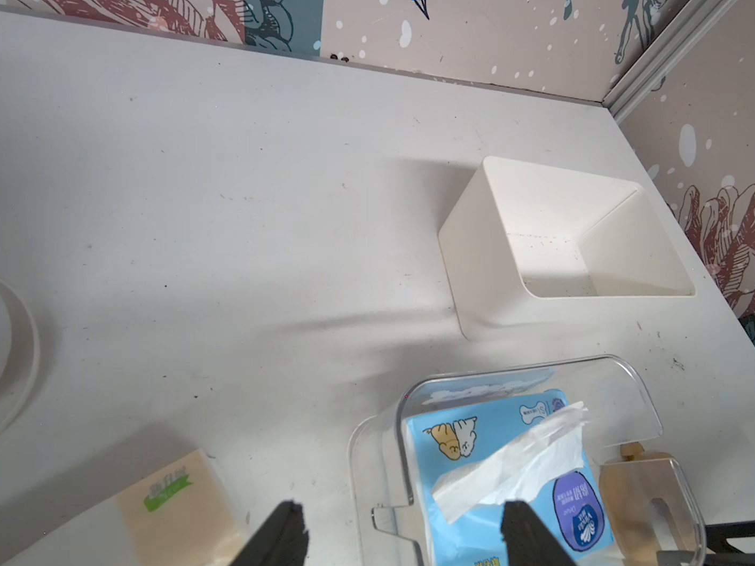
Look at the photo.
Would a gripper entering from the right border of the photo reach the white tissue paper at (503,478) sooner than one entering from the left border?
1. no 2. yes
2
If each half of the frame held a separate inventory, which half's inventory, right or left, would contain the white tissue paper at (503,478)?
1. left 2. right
2
